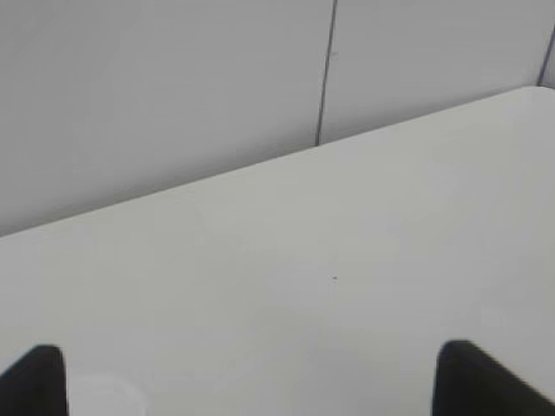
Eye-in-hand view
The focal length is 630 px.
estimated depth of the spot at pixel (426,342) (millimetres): 415
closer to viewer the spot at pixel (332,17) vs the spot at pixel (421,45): spot at pixel (332,17)
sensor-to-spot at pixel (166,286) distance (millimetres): 450
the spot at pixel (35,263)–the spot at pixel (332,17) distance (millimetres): 354
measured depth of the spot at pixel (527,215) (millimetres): 554
